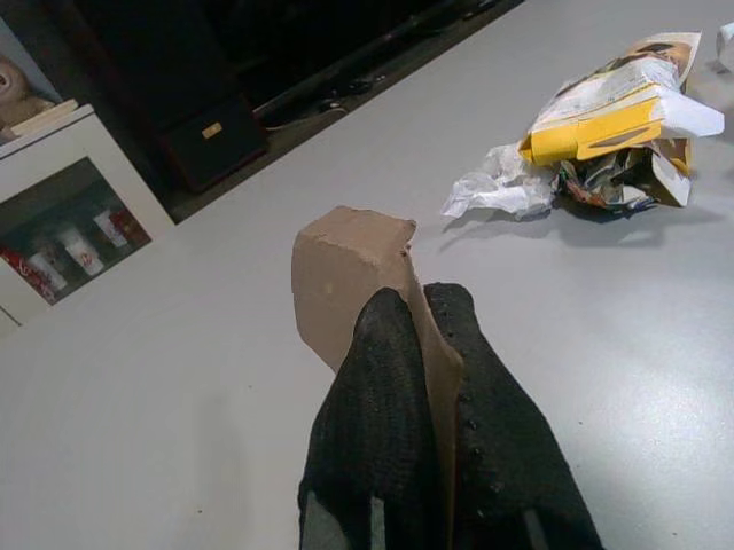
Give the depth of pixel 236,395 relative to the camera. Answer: ~28.8 cm
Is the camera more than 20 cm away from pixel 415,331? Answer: No
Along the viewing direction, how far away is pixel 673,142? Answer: ~27.3 cm
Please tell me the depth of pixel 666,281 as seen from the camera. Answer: ~22.7 cm
